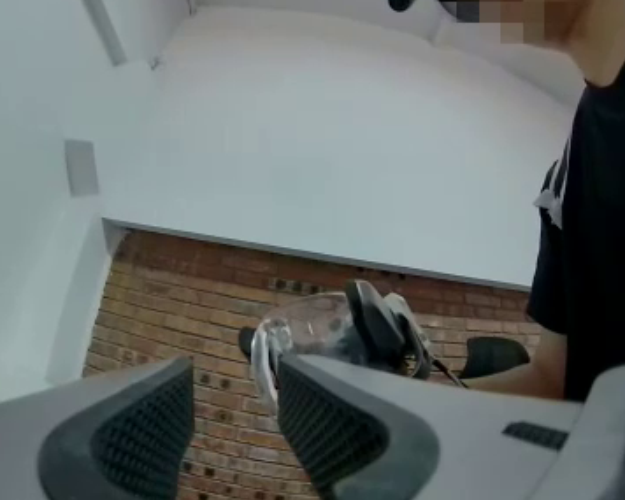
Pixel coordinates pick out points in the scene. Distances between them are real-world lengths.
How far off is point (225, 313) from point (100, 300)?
1.767 ft

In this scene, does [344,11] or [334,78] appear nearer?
[334,78]

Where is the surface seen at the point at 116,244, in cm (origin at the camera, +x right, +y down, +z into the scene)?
(-82.5, -1.5, 92.8)

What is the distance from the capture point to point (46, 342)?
594 millimetres

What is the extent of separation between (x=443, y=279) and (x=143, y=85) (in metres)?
1.661

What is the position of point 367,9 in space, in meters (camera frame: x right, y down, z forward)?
(0.464, -1.571, 1.428)

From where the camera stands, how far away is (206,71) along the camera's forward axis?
1138mm

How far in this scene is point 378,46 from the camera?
146.7cm

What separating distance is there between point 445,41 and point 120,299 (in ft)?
8.541

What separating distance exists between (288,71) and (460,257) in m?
1.216

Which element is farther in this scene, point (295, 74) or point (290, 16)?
point (290, 16)

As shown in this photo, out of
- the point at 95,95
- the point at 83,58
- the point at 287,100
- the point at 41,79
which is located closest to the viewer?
the point at 41,79

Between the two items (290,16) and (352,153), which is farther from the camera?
(290,16)

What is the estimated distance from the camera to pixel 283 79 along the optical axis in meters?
1.208

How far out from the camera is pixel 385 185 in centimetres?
113.4

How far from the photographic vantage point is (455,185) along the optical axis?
1.227 m

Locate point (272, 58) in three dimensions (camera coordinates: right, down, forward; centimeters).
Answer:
(-16.7, -104.9, 124.9)

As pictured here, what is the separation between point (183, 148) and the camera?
3.235 ft

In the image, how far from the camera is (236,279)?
40.00 inches

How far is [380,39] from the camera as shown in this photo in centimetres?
149.9

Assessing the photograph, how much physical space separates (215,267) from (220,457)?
0.734 m

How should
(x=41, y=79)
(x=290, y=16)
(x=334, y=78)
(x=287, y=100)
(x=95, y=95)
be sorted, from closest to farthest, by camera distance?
(x=41, y=79) < (x=95, y=95) < (x=287, y=100) < (x=334, y=78) < (x=290, y=16)

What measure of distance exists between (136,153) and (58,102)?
38.7cm
